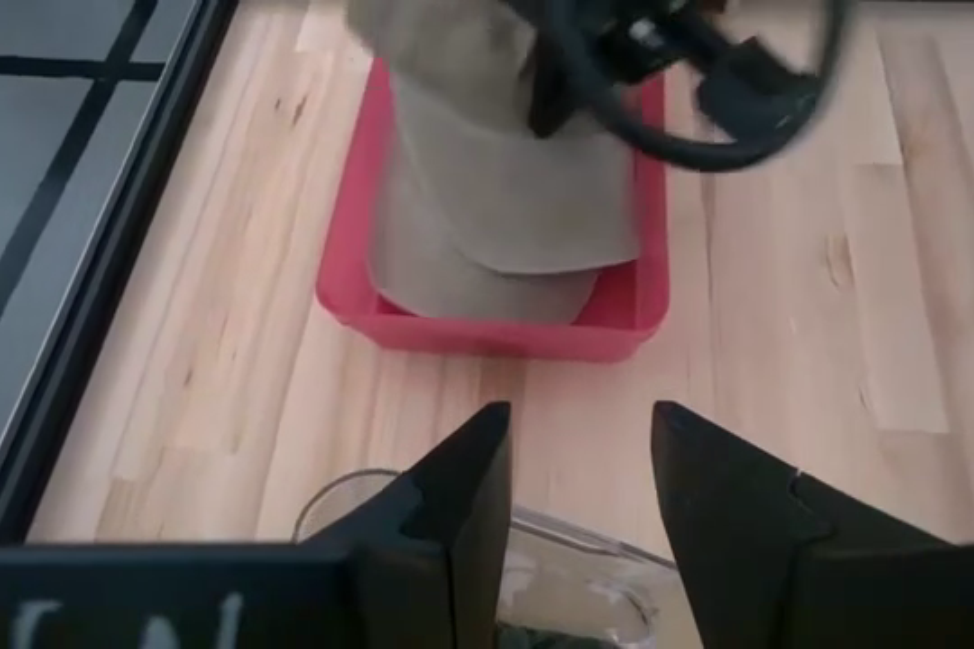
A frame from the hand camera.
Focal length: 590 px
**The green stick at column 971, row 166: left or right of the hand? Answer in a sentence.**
I don't see a green stick.

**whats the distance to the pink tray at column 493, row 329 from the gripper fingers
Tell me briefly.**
21.0 cm away.

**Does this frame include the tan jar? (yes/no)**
no

